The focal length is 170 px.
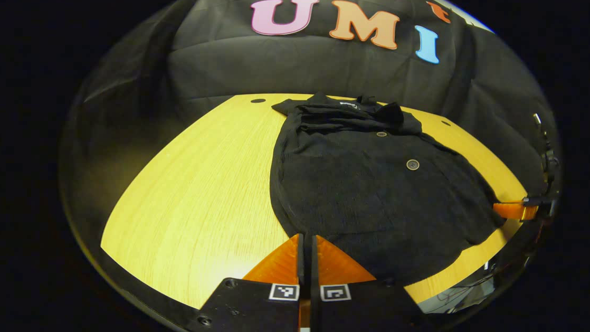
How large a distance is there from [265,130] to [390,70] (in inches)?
28.53

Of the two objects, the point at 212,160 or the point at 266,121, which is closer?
the point at 212,160

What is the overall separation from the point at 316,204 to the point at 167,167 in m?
0.247

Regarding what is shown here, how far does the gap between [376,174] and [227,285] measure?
0.203 meters

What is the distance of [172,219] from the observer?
140 millimetres

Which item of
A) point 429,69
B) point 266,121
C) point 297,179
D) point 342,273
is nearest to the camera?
point 342,273

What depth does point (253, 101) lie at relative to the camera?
53.7 cm

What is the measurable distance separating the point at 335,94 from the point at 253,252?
0.762m

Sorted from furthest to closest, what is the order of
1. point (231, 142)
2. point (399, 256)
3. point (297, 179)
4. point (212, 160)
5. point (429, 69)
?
1. point (429, 69)
2. point (231, 142)
3. point (212, 160)
4. point (297, 179)
5. point (399, 256)

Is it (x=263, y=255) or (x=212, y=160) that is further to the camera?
(x=212, y=160)

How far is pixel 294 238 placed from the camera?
0.119 meters

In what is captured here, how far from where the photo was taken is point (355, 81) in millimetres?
643

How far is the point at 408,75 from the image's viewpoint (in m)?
0.555

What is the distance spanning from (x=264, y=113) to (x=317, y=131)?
19.2 centimetres

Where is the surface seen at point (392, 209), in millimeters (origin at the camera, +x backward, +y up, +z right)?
(-147, -52, 101)

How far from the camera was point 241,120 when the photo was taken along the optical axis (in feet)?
1.220

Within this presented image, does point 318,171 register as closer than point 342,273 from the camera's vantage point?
No

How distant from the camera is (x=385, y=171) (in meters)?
0.201

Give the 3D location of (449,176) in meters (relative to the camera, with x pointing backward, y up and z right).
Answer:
(-0.180, -0.018, 0.246)

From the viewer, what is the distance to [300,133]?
28.6 cm

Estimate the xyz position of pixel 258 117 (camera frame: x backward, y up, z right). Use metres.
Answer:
(-0.389, 0.135, -0.090)

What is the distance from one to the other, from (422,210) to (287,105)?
1.294 ft

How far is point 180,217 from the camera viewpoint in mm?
144
